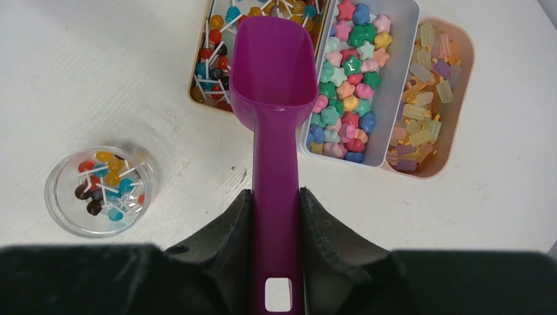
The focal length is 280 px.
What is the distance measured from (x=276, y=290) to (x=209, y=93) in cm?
23.5

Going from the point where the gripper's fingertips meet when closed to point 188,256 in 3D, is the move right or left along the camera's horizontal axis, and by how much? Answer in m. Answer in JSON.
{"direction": "left", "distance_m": 0.020}

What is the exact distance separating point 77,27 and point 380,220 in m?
0.421

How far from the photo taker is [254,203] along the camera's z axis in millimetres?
128

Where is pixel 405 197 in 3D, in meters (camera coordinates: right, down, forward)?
(0.177, 0.053, 0.396)

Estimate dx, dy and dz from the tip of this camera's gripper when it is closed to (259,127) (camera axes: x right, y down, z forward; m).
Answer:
(-0.009, -0.035, 0.001)

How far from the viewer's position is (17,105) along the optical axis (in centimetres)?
27.9

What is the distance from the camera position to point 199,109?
1.049ft

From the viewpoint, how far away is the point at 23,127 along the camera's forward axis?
0.282 metres

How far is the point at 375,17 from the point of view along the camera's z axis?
34.7 centimetres

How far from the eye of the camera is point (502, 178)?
0.433 metres

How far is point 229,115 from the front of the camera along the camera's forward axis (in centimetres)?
31.5

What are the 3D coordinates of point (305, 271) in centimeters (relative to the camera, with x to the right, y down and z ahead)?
(1.0, 4.1, 10.4)

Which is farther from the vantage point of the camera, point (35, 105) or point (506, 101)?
point (506, 101)

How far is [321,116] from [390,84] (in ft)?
0.290

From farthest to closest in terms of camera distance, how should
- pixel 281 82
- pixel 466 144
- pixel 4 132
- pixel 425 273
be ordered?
pixel 466 144
pixel 4 132
pixel 281 82
pixel 425 273

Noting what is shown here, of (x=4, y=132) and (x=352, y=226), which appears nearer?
(x=4, y=132)

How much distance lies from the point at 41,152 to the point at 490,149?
0.577 metres

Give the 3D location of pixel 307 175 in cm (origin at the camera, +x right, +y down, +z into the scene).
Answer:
(3.6, 1.9, 35.9)

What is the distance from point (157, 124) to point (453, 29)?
363 millimetres

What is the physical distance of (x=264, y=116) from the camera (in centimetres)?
15.4

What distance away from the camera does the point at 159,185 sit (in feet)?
1.046

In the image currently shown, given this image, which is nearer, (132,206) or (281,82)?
(281,82)

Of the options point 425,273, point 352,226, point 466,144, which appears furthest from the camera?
point 466,144

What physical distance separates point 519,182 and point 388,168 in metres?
0.266

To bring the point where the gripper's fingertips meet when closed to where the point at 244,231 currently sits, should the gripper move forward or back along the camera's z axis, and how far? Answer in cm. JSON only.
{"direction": "back", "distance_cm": 5.3}

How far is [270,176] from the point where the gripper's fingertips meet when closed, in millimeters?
20
